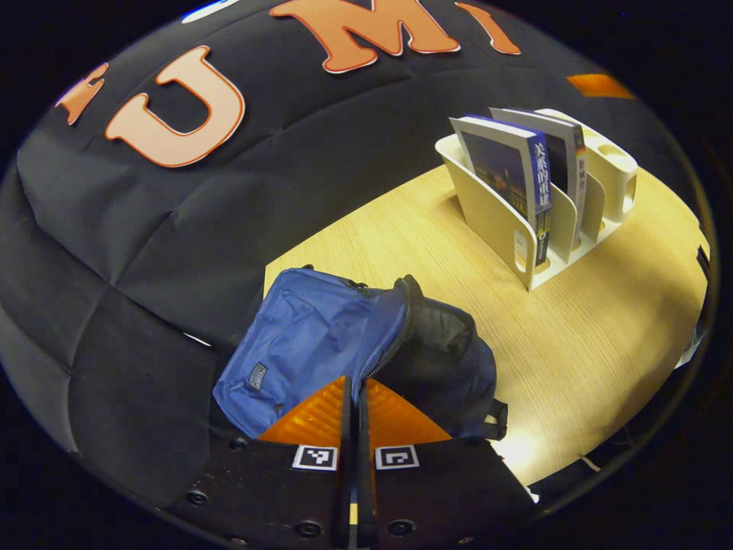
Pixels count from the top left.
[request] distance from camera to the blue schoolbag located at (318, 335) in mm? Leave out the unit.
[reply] 343
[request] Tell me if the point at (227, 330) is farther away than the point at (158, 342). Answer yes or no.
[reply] Yes
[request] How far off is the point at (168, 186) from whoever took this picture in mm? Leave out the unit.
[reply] 413
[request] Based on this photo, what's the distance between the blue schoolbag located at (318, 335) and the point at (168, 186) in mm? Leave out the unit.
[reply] 542
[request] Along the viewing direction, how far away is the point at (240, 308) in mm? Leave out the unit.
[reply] 717
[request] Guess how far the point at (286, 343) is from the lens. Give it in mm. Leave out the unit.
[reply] 349
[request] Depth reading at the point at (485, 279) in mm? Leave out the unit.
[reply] 379
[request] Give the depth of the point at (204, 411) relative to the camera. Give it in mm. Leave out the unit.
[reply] 445
